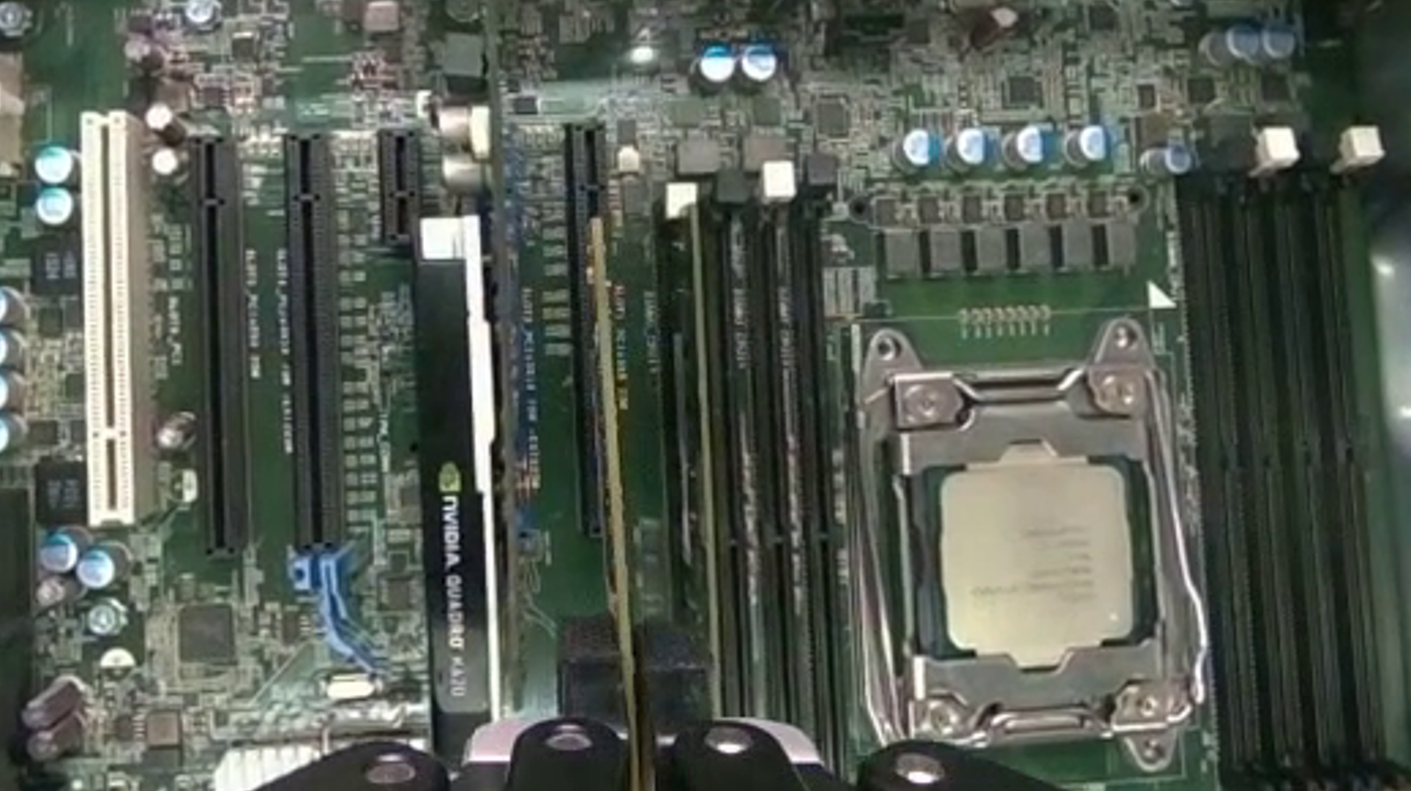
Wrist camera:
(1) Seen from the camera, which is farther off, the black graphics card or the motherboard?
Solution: motherboard
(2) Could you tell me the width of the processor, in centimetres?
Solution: 4.4
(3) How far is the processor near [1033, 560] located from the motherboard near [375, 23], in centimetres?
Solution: 18.9
